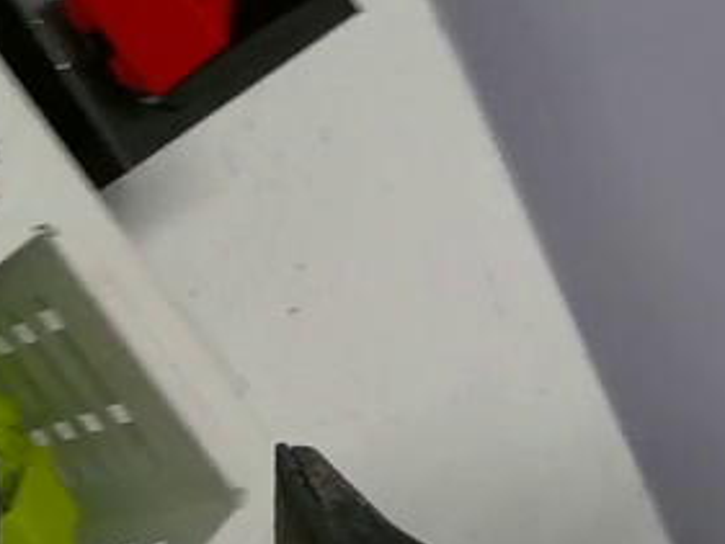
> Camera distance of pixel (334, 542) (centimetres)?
The z-distance from the camera to pixel (334, 542) is 10.1 centimetres.
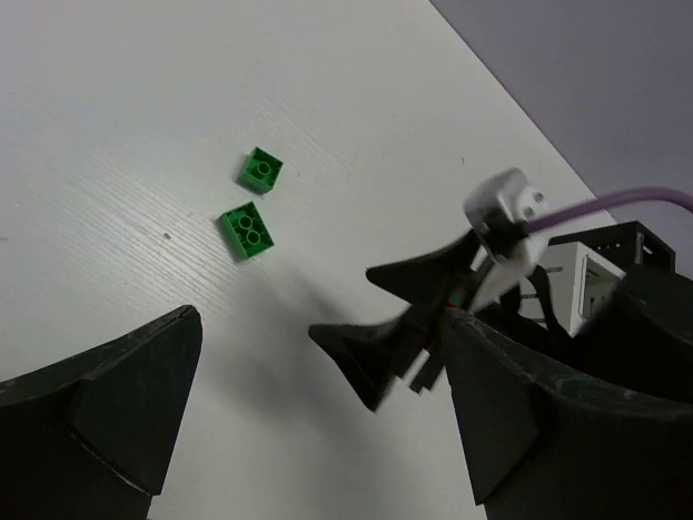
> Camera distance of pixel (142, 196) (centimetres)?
The z-distance from the camera to pixel (142, 196) is 38.3 centimetres.
